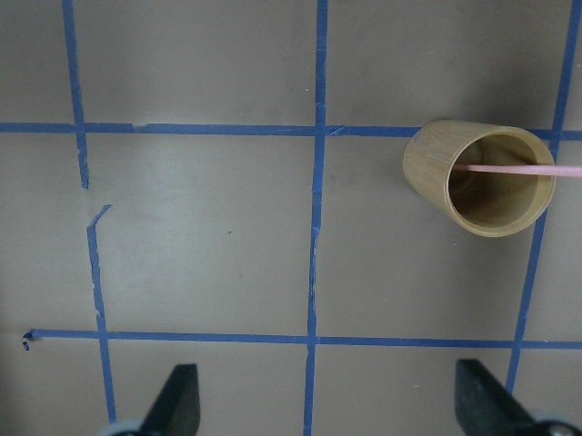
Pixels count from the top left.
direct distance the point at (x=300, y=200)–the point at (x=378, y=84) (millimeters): 139
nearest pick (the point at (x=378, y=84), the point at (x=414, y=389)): point at (x=378, y=84)
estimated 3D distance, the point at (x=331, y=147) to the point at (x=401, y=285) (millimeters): 173
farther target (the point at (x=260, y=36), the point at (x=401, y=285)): point at (x=401, y=285)
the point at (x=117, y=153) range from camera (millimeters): 438
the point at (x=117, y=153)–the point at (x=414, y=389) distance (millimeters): 431
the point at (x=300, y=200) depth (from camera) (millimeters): 448
